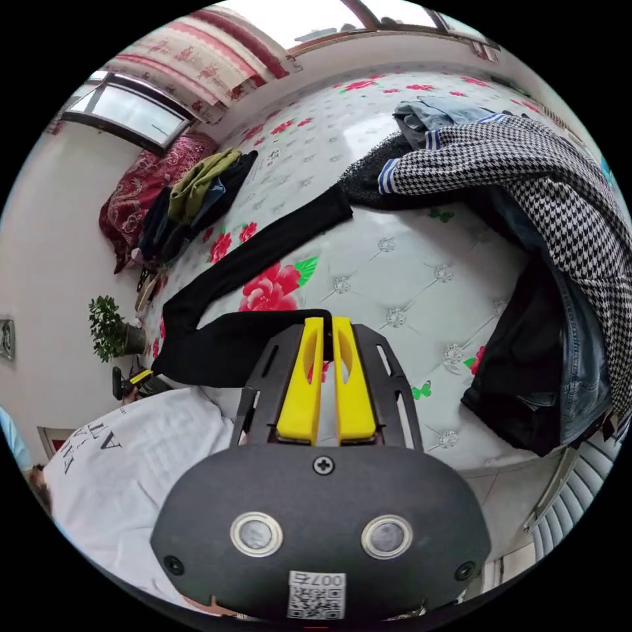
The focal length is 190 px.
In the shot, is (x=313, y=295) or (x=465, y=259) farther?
(x=313, y=295)

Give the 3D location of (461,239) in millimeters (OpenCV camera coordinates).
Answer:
(287, -168, 280)

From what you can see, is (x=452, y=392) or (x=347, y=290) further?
(x=347, y=290)

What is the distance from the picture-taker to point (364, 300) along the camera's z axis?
35.9 centimetres

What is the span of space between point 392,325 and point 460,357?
0.14 metres

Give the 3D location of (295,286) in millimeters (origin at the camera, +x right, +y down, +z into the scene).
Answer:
(-53, -89, 439)

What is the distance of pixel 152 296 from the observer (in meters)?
1.09

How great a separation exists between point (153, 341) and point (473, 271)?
5.177 ft

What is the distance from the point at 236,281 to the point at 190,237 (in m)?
0.63

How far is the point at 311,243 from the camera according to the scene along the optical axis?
1.449 feet

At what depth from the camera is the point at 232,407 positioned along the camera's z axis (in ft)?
1.61

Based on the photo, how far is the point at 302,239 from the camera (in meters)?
0.45

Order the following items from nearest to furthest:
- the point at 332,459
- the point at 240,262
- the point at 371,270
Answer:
1. the point at 332,459
2. the point at 371,270
3. the point at 240,262

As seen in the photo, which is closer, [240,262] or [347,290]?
[347,290]

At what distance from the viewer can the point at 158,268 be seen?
1081 millimetres

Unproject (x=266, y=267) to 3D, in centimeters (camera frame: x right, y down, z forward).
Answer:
(-14.7, -16.0, 50.1)

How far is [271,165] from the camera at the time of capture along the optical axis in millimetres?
625

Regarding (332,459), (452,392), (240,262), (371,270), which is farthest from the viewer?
(240,262)

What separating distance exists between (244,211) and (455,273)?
0.74 meters

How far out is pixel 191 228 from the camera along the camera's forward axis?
2.555 feet

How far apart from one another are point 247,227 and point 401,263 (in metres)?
0.55

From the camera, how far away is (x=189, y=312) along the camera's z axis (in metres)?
0.65

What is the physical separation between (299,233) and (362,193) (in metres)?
0.19
